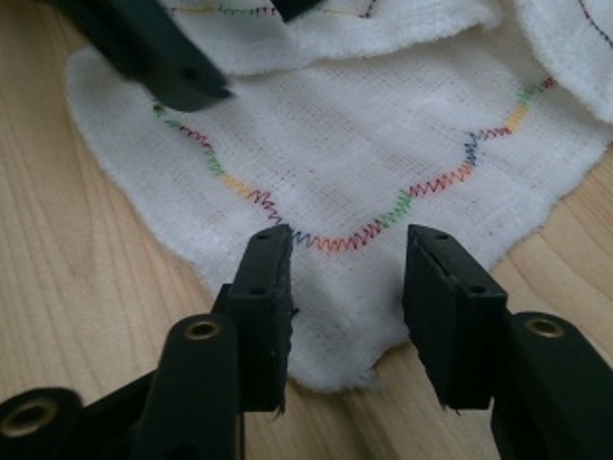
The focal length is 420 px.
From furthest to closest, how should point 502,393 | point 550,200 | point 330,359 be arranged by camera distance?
1. point 550,200
2. point 330,359
3. point 502,393

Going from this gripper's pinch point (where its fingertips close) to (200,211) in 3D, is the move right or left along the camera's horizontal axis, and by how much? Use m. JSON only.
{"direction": "left", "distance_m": 0.041}

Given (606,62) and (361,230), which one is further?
(606,62)

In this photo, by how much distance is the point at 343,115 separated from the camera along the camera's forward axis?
0.136m

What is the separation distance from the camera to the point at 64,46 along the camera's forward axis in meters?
0.149

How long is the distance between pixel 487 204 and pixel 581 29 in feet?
0.250

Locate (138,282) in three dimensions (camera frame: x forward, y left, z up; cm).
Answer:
(11.3, 4.5, -1.4)

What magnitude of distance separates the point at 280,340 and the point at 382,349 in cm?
4.3

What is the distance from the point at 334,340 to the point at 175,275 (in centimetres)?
4.6

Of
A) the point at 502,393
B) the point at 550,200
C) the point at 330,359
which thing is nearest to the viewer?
the point at 502,393

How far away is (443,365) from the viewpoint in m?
0.072

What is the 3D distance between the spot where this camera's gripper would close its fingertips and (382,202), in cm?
2.2

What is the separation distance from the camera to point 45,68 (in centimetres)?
14.4

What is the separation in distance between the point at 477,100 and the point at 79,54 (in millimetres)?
140

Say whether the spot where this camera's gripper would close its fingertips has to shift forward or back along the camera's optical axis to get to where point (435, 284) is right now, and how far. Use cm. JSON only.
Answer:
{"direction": "back", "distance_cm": 3.6}

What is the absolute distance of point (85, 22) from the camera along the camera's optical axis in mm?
96

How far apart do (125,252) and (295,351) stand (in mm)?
55

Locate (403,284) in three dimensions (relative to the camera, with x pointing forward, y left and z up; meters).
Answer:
(0.114, -0.027, -0.015)

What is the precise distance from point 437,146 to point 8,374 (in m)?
0.134

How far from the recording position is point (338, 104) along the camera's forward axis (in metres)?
0.137

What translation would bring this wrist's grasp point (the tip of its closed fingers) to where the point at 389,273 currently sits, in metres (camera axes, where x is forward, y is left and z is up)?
(0.004, -0.012, -0.006)

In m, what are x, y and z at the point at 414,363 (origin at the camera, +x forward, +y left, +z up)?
(0.106, -0.028, -0.034)

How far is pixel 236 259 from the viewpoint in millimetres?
115

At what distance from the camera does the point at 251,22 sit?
0.480 feet

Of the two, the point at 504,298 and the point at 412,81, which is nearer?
the point at 504,298

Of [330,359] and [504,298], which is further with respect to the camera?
[330,359]

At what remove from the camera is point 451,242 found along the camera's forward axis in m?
0.085
